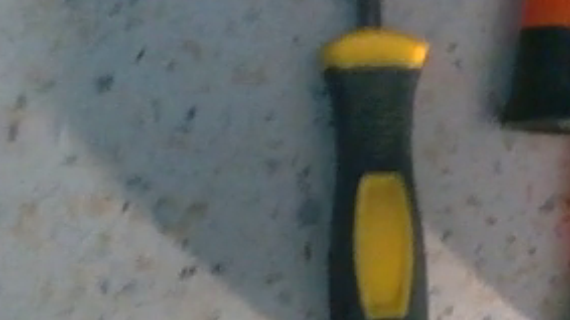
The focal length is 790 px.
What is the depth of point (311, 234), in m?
0.134
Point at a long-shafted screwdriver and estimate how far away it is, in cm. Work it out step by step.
Location: (373, 63)
Opposite edges: (327, 84), (415, 84)
Span in pixels = 415 - 327 = 88 px
Real span ≈ 1.4 cm
Distance = focal length * real span / span in pixels = 790 * 1.4 / 88 = 12.6 cm
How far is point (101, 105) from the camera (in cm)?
12.6
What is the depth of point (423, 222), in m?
0.137
